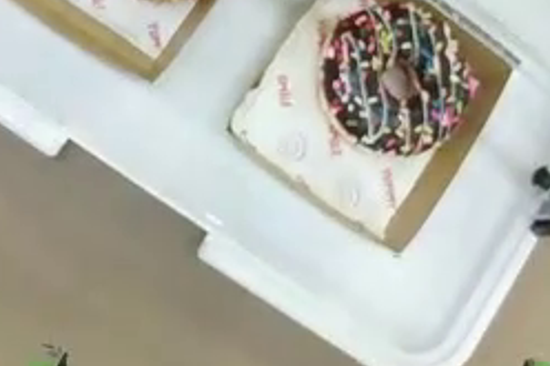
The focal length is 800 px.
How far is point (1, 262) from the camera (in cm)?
46.2
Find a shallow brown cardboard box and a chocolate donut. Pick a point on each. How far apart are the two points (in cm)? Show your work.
Shallow brown cardboard box: at (52, 5), depth ≈ 46.2 cm
Chocolate donut: at (400, 36), depth ≈ 46.8 cm
Offset in the image plane ≈ 20.8 cm
Depth offset = 46.8 - 46.2 = 0.6 cm
Distance = √(offset in the image plane² + depth offset²) = √(20.8² + 0.6²) = 20.8 cm
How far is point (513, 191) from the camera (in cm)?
49.5
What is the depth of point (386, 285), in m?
0.492
